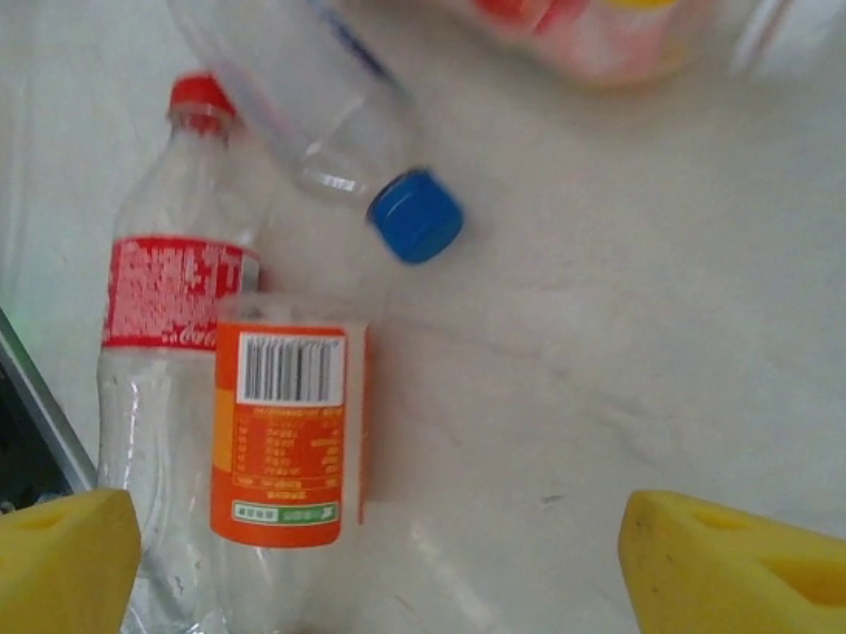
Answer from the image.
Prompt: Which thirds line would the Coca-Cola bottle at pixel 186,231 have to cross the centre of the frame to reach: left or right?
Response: right

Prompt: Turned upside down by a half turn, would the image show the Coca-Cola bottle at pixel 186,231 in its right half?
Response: yes

